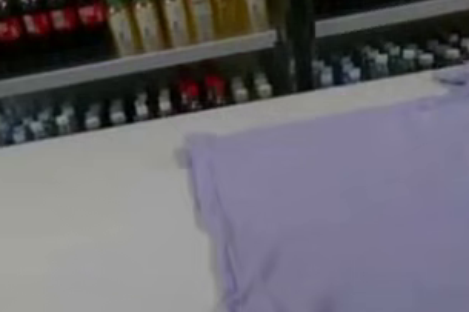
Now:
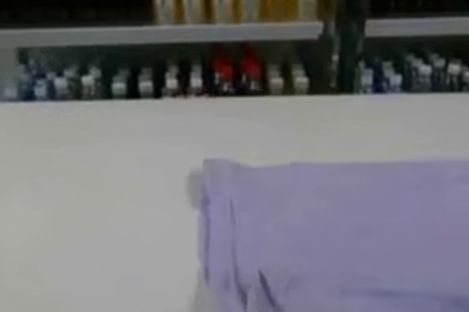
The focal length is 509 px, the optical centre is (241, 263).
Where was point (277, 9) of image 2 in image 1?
[230, 25]
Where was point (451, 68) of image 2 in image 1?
[406, 53]
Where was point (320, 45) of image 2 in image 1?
[278, 52]
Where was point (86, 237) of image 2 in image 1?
[59, 257]
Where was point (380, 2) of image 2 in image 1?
[326, 3]
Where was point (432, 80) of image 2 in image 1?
[390, 67]
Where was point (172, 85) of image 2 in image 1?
[143, 111]
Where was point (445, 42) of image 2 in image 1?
[398, 30]
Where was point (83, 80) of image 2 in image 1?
[58, 120]
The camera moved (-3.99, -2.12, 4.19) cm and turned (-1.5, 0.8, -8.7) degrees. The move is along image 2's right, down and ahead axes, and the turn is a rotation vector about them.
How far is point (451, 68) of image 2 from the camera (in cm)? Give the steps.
Match in image 1: (406, 53)
Lens distortion: small
Without the rotation = (406, 53) rotated by (1.5, -0.8, 8.7) degrees = (431, 65)
Parallax in x = 431 − 451 = -20 px
Pixels from centre = 431 − 241 = 190 px
Depth = (focal length × move right − pixels from centre × move ahead) ÷ parallax = (509 × (-3.99) − 190 × 4.19) ÷ (-20) = (-2030.91 − 796.1) ÷ (-20) = -2827.01 ÷ (-20) = 141.4 cm
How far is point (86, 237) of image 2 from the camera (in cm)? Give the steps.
Match in image 1: (59, 257)
Lens distortion: small
Without the rotation = (59, 257) rotated by (1.5, -0.8, 8.7) degrees = (55, 215)
Parallax in x = 55 − 86 = -31 px
Pixels from centre = 55 − 241 = -186 px
Depth = (focal length × move right − pixels from centre × move ahead) ÷ parallax = (509 × (-3.99) − (-186) × 4.19) ÷ (-31) = (-2030.91 − (-779.34)) ÷ (-31) = -1251.57 ÷ (-31) = 40.4 cm
